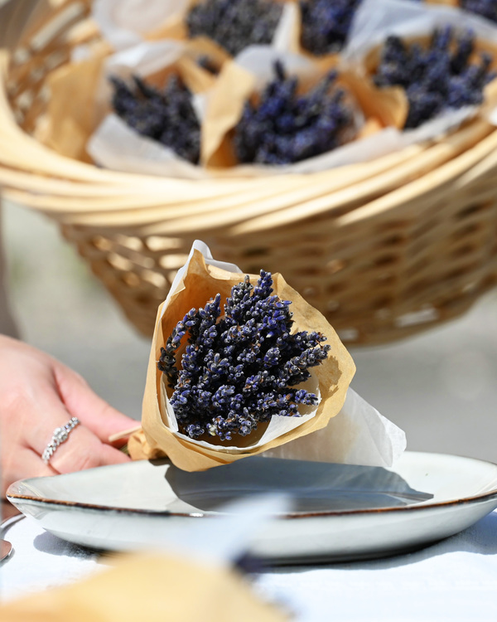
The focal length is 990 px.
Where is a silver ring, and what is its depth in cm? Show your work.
Pixel: (59, 439)
Edges: (42, 459), (76, 417)
Size in pixels = √((76 − 42)² + (459 − 417)²) = 54 px
Physical size ≈ 2.3 cm
Depth = focal length × physical size / size in pixels = 990 × 2.3 / 54 = 42.2 cm
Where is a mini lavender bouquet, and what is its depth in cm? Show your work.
Pixel: (237, 369)
Edges: (129, 447), (316, 311)
Size in pixels = √((316 − 129)² + (447 − 311)²) = 231 px
Physical size ≈ 8.7 cm
Depth = focal length × physical size / size in pixels = 990 × 8.7 / 231 = 37.3 cm
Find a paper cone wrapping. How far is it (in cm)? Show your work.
Pixel: (280, 431)
Edges: (153, 339), (397, 454)
Size in pixels = √((397 − 153)² + (454 − 339)²) = 270 px
Physical size ≈ 10.4 cm
Depth = focal length × physical size / size in pixels = 990 × 10.4 / 270 = 38.1 cm
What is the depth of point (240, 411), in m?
0.37
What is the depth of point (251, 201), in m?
0.54
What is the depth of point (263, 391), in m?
0.37
